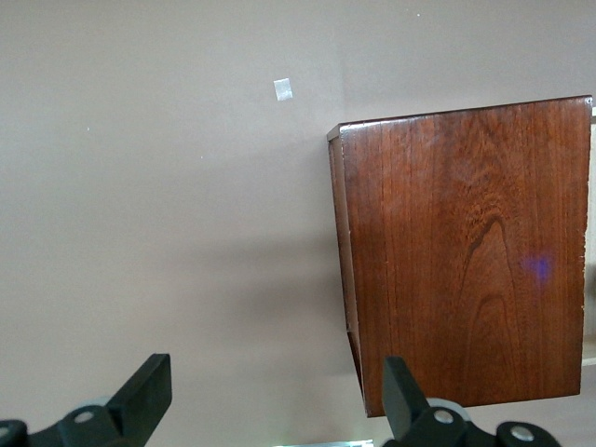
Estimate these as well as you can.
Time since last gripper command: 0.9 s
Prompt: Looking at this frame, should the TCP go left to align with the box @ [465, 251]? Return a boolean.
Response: False

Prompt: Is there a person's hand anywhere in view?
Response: No, there isn't.

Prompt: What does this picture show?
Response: It shows a brown wood-grain box-like object on a plain pale surface, seen from above a pair of black gripper fingers.

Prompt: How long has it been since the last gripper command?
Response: 0.9 s

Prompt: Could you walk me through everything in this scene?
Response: A dark reddish-brown wooden box-like piece with visible grain sits on the right against a plain greyish-beige surface. Two black gripper fingers reach in from the bottom edge, and a small pale square is stuck on the surface near the top. A faint bluish-purple spot of light shows on the wood.

